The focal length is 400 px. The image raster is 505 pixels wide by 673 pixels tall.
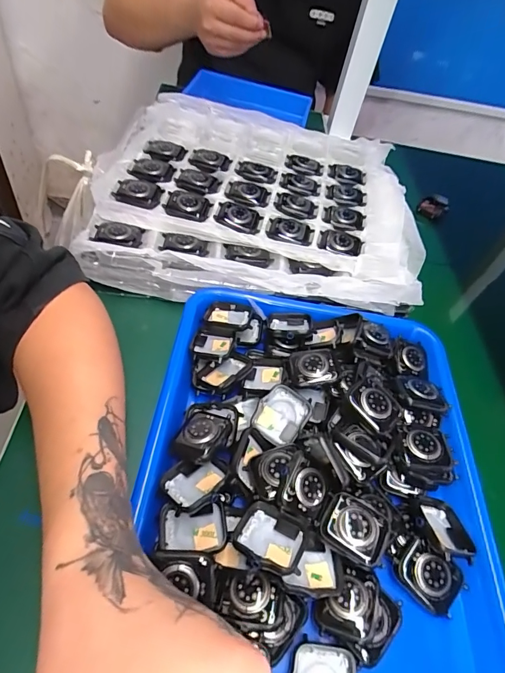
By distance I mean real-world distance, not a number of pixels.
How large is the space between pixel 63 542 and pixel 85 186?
17.10 inches

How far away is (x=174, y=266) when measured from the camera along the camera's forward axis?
0.39m

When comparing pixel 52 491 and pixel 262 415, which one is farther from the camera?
pixel 262 415

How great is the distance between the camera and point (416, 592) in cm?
26.8

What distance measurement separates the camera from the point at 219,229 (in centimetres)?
41.4

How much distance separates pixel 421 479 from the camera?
30.2cm

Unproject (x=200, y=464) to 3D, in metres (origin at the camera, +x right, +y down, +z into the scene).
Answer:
(-0.037, 0.090, 0.285)

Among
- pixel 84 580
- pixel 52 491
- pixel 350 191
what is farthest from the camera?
pixel 350 191

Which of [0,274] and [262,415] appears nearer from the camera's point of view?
[0,274]

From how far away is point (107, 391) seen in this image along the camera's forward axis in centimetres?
24.2

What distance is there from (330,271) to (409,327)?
9.5 cm

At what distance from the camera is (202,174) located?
466 millimetres

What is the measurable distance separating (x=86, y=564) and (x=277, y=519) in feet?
0.46

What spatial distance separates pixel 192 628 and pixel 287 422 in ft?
0.61

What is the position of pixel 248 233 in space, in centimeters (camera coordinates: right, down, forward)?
(-0.4, -10.6, 41.3)

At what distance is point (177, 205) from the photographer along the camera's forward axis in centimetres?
41.9

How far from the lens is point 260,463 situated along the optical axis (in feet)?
0.96

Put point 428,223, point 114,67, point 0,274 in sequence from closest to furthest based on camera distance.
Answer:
point 0,274
point 428,223
point 114,67

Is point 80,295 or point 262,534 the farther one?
point 80,295

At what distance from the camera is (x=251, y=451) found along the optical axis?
0.31 metres

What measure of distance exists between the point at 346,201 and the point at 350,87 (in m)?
0.29

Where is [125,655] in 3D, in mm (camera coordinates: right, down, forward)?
(-43, 109, 138)

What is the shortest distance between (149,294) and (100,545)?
0.888 feet
